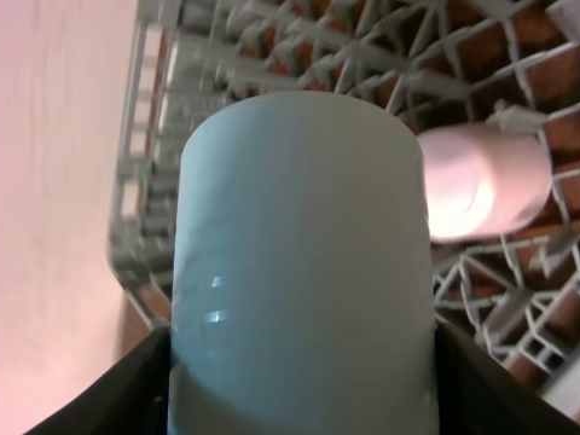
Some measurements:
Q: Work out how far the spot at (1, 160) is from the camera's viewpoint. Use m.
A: 0.516 m.
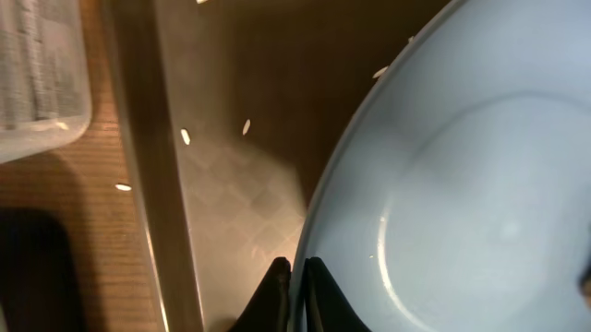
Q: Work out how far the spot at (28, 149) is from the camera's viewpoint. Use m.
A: 0.101 m.
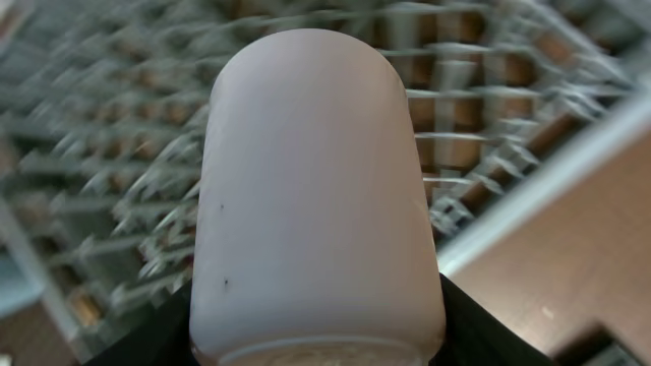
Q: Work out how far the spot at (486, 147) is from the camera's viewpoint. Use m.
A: 0.273 m.
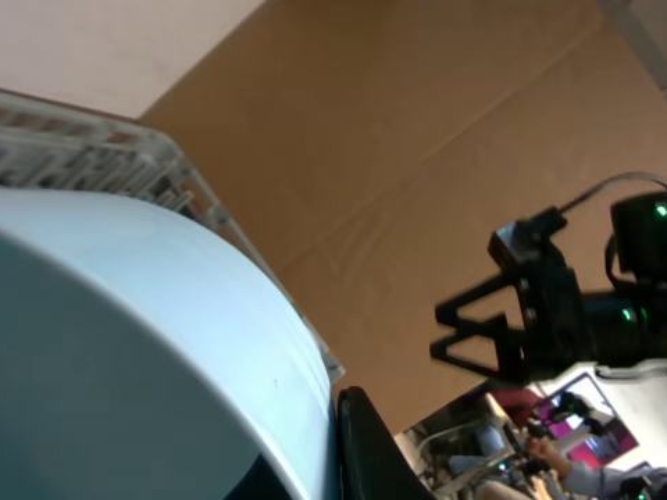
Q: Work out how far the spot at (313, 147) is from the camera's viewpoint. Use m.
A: 0.849 m.
